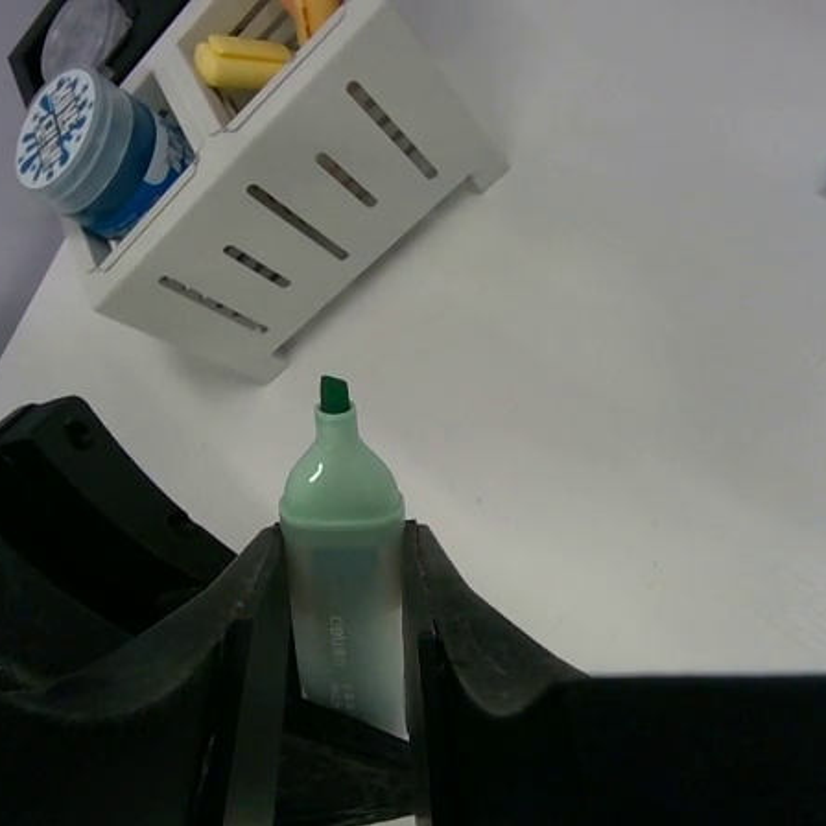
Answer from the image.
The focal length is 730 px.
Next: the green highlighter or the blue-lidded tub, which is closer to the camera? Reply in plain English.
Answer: The green highlighter is closer to the camera.
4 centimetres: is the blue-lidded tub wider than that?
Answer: yes
